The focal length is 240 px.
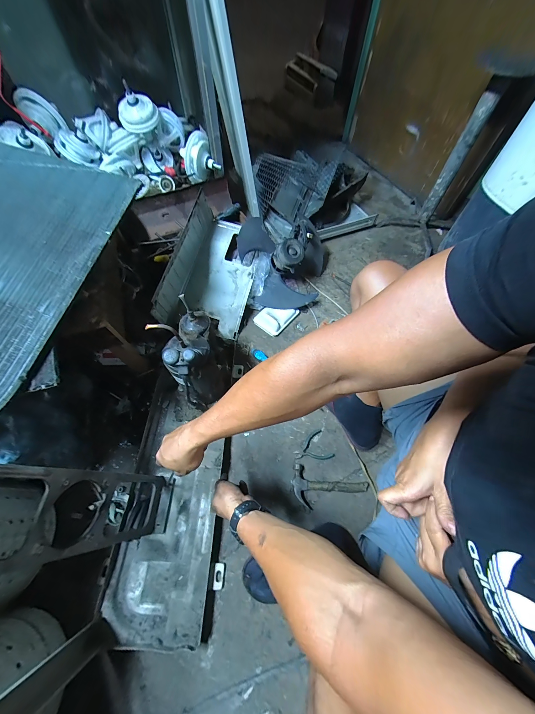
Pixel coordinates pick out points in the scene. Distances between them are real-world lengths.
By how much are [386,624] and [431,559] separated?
5.51 inches

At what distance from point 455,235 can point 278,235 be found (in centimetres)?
76.5

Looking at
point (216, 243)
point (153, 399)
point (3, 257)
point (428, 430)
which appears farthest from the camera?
point (216, 243)

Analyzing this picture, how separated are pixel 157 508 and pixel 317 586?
0.514 m

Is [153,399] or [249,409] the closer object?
[249,409]

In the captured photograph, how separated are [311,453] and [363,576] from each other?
0.474 m

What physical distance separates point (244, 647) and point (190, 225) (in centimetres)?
118.2

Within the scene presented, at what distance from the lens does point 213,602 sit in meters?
0.577

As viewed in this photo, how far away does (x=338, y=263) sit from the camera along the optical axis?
3.743ft

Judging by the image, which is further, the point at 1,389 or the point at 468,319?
the point at 1,389

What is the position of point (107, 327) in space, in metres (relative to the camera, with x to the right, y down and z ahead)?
(-0.377, -0.070, 0.573)

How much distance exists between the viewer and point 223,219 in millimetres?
1012

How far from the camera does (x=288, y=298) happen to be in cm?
101.0

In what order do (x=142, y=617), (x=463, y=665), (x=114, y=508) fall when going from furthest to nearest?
(x=114, y=508) > (x=142, y=617) > (x=463, y=665)

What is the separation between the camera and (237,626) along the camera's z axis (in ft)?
1.844

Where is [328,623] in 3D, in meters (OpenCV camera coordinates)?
(0.062, 0.267, 0.245)

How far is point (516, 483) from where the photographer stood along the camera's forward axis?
0.640 ft

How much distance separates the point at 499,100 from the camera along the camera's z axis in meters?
0.842

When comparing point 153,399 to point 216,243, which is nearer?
point 153,399

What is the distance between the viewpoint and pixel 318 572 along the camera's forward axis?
0.286 m

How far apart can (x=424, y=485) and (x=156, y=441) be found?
699 millimetres

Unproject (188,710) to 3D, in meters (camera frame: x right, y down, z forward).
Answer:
(-0.165, 0.733, 0.504)

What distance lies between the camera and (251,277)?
0.964 meters
